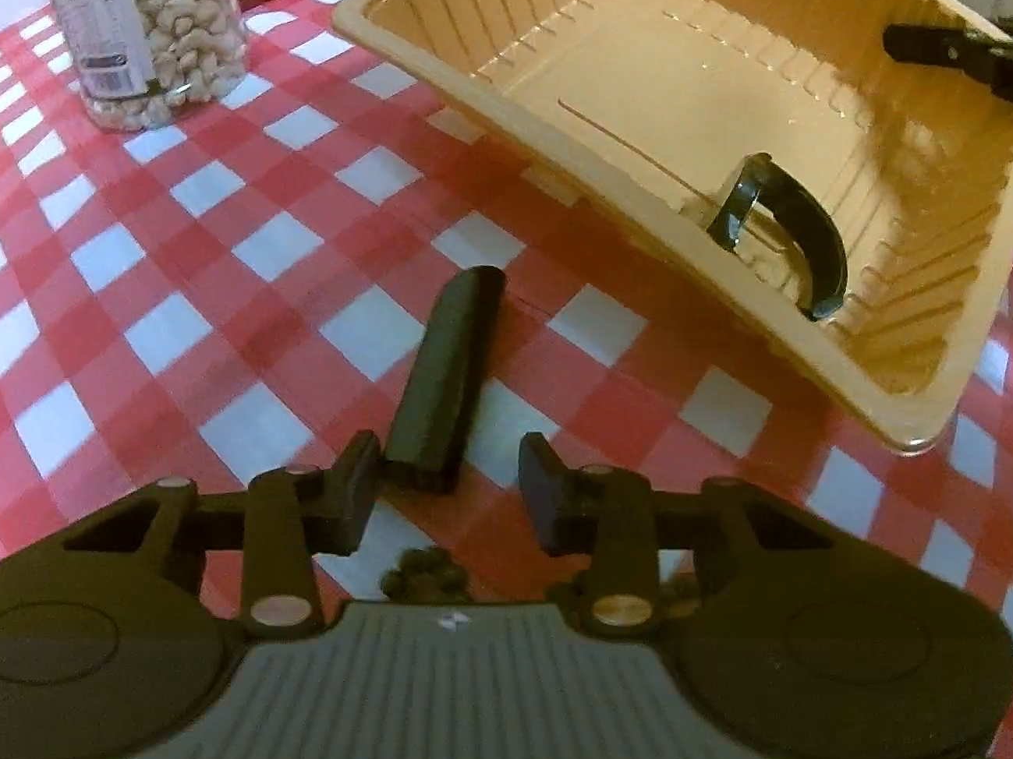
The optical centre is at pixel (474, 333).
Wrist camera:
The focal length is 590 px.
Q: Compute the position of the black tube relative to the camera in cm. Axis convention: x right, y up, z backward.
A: -0.1, -2.1, -16.6
